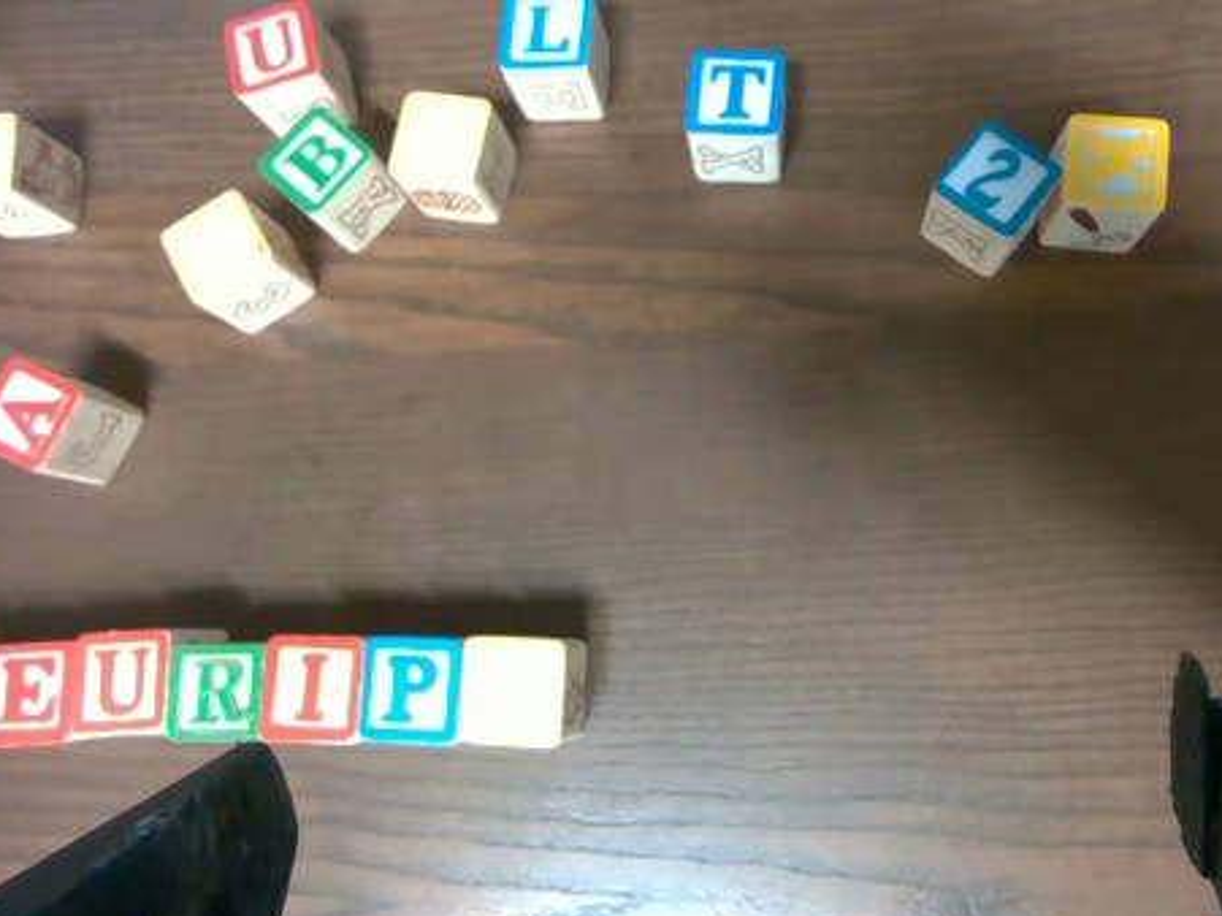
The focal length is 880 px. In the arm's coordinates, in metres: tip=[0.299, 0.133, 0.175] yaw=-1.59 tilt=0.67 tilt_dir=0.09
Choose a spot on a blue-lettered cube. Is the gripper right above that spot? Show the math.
Blue-lettered cube: pixel (551, 58)
Spot straight below the gripper: (768, 733)
Error right in the picture ≈ -0.068 m
Error up in the picture ≈ 0.215 m
Picture right, in the arm's axes = (cos(yaw), sin(yaw)) = (cos(-1.59), sin(-1.59)) = (-0.019, -1.000)
Picture up, in the arm's axes = (-sin(yaw), cos(yaw)) = (1.000, -0.019)
Move = error right · picture right + error up · picture up = -0.068 · (-0.019, -1.000) + 0.215 · (1.000, -0.019) = (0.216, 0.064) m
Target = tip + move = (0.299, 0.133) + (0.216, 0.064) = (0.515, 0.197) m
Length of the move = √(0.216² + 0.064²) = 0.225 m
Lined up (within 0.02 m)? 0.225 ≥ 0.02, so no
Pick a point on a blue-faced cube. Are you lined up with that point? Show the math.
Blue-faced cube: pixel (738, 85)
Spot straight below the gripper: (768, 733)
Error right in the picture ≈ -0.007 m
Error up in the picture ≈ 0.201 m
Picture right, in the arm's axes = (cos(yaw), sin(yaw)) = (cos(-1.59), sin(-1.59)) = (-0.019, -1.000)
Picture up, in the arm's axes = (-sin(yaw), cos(yaw)) = (1.000, -0.019)
Move = error right · picture right + error up · picture up = -0.007 · (-0.019, -1.000) + 0.201 · (1.000, -0.019) = (0.201, 0.003) m
Target = tip + move = (0.299, 0.133) + (0.201, 0.003) = (0.500, 0.136) m
Length of the move = √(0.201² + 0.003²) = 0.201 m
Lined up (within 0.02 m)? 0.201 ≥ 0.02, so no
